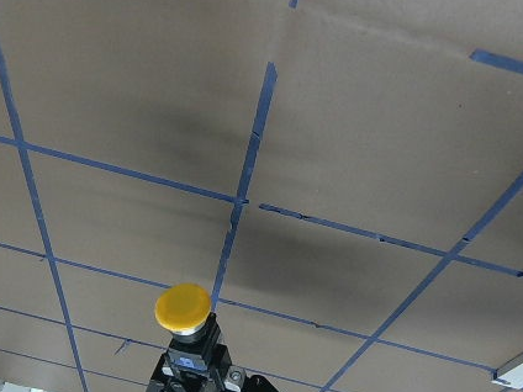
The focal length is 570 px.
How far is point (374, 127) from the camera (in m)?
0.49
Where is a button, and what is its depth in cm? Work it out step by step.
Pixel: (183, 307)
Opposite edges: (171, 331), (195, 283)
Size in the image = √((195 − 171)² + (331 − 283)²) = 54 px
Physical size ≈ 4.2 cm
Depth = focal length × physical size / size in the image = 570 × 4.2 / 54 = 44.3 cm
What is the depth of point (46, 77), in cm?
51.1
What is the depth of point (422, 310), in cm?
74.2
